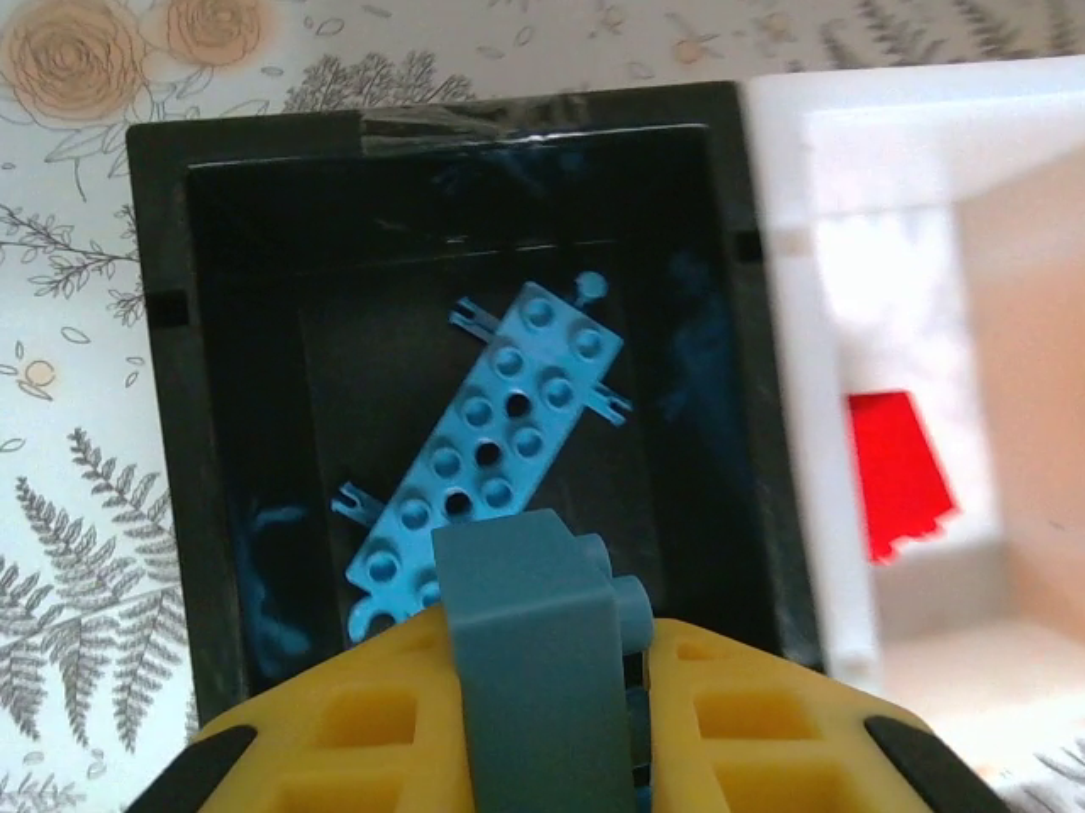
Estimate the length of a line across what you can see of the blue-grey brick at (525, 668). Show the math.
Physical size ≈ 1.8 cm
Edge pixels: (458, 677), (623, 656)
Size in pixels = sqrt((623 - 458)^2 + (677 - 656)^2) = 166 px
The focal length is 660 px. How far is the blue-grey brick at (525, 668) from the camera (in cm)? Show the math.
Depth = focal length * physical size / size in pixels = 660 * 1.8 / 166 = 7.2 cm
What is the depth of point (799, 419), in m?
0.134
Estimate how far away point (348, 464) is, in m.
0.193
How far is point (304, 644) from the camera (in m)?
0.153
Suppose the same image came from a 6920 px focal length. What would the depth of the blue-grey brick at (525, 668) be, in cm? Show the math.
Depth = focal length * physical size / size in pixels = 6920 * 1.8 / 166 = 75.0 cm
